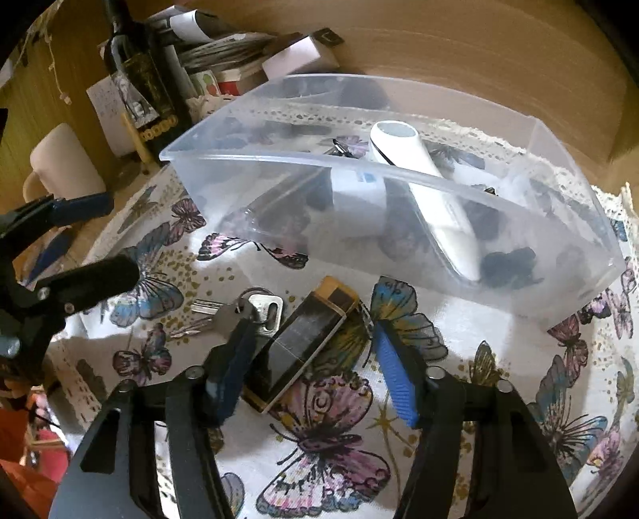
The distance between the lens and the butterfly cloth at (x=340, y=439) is 9cm.
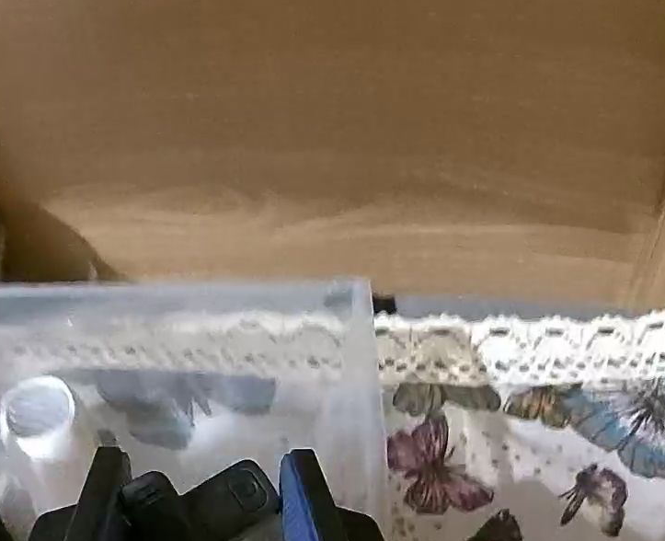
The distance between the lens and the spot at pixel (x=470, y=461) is 24cm.
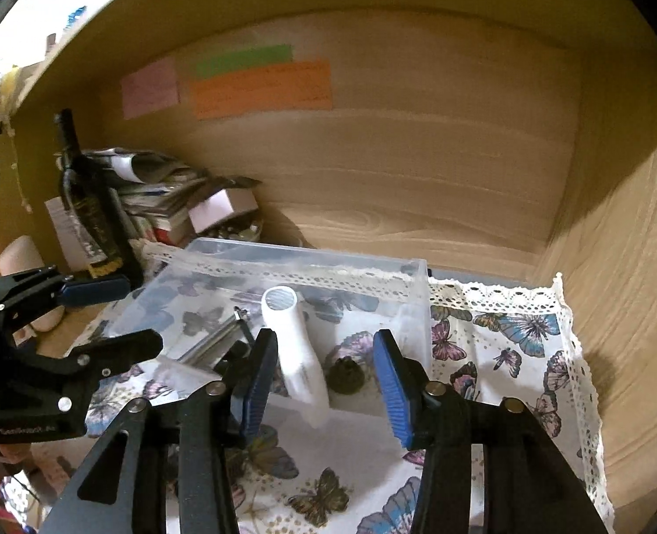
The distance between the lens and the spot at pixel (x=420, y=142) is 28cm.
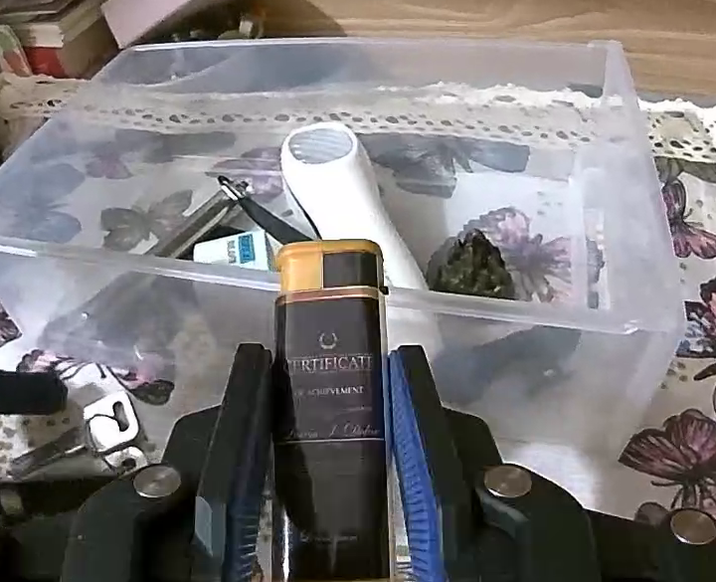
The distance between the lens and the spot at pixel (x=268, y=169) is 33cm.
